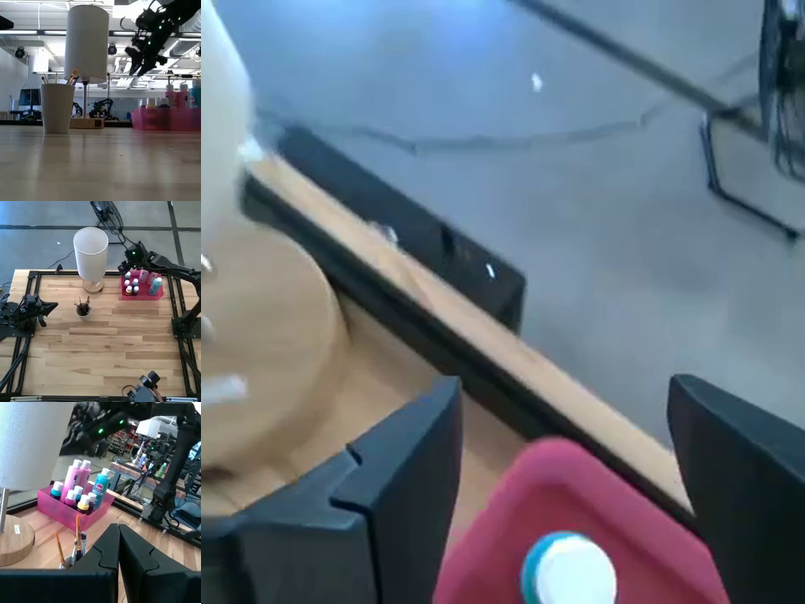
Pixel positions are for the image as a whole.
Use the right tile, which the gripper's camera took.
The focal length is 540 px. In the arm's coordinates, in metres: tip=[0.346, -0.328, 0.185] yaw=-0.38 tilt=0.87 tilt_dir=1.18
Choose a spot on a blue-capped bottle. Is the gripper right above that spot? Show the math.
Blue-capped bottle: pixel (567, 569)
Where the gripper would land: (537, 520)
Offset right in the image: about 0.007 m
Offset up in the image: about -0.027 m
Image right, in the arm's axes = (cos(yaw), sin(yaw)) = (cos(-0.38), sin(-0.38)) = (0.929, -0.371)
Image up, in the arm's axes = (-sin(yaw), cos(yaw)) = (0.371, 0.929)
Move = offset right * image right + offset up * image up = 0.007 * (0.929, -0.371) + (-0.027) * (0.371, 0.929) = (-0.004, -0.028) m
Goal = tip + move = (0.346, -0.328) + (-0.004, -0.028) = (0.342, -0.356) m
Length of the move = sqrt((-0.004)^2 + (-0.028)^2) = 0.028 m
Lined up (within 0.02 m)? 0.028 >= 0.02, so no
